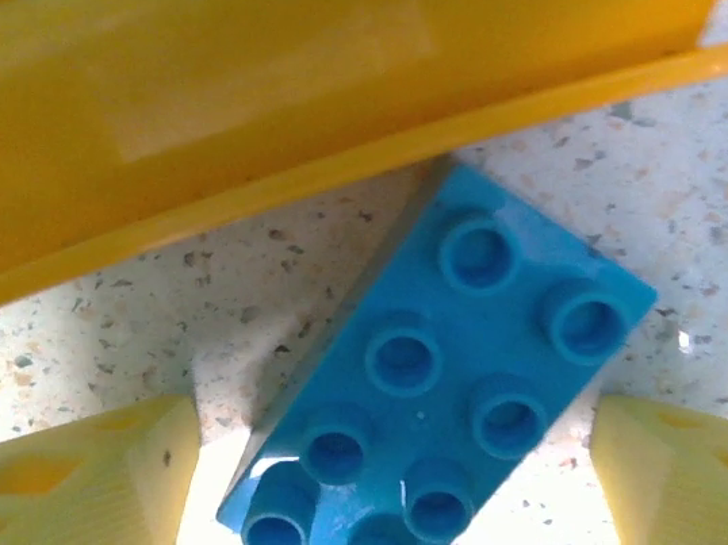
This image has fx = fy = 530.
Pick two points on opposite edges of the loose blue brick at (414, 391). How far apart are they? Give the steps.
Physical span ~ 3.1 cm
Endpoints: (337, 333), (515, 467)
Span in pixels = sqrt((515 - 337)**2 + (467 - 333)**2) = 223 px
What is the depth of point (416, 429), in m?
0.072
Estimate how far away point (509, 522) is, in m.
0.098
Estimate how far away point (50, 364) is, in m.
0.093
